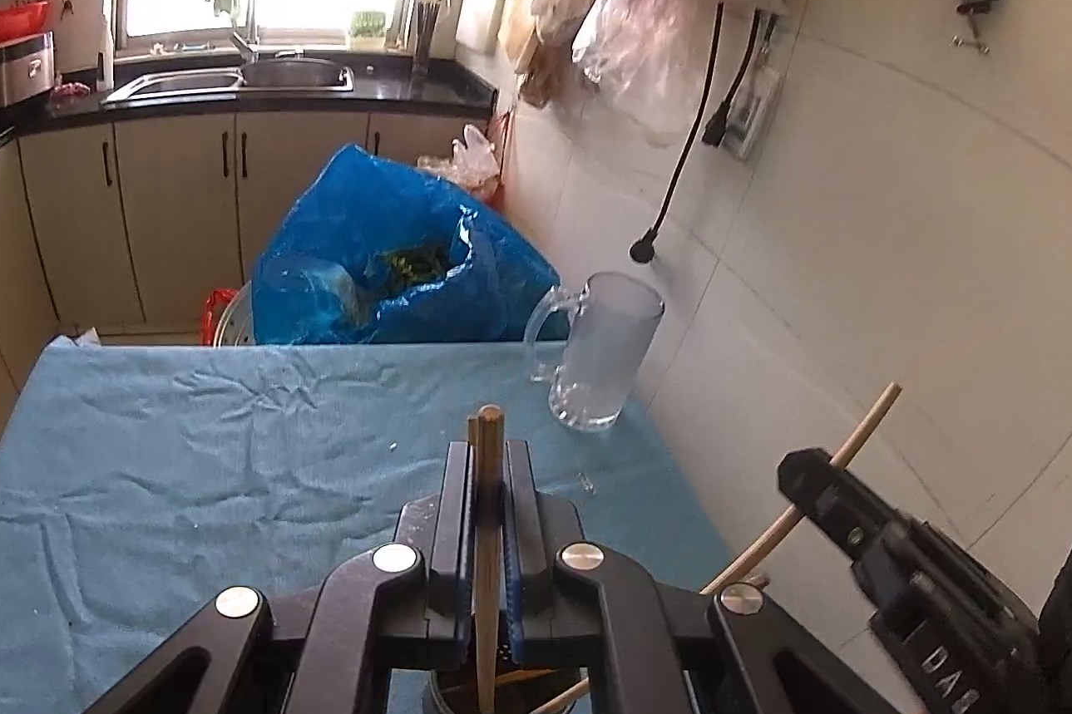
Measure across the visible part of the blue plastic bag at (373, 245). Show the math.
Physical size ≈ 40.0 cm
Edges: (269, 245), (531, 245)
Size in pixels = 531 − 269 = 262 px
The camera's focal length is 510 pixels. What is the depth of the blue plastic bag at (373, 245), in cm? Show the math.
Depth = focal length × physical size / size in pixels = 510 × 40.0 / 262 = 77.9 cm
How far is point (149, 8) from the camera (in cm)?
132.2
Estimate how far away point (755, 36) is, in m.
0.469
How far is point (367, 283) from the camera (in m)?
0.801
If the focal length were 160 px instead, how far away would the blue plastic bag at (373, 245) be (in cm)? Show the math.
Depth = focal length × physical size / size in pixels = 160 × 40.0 / 262 = 24.4 cm
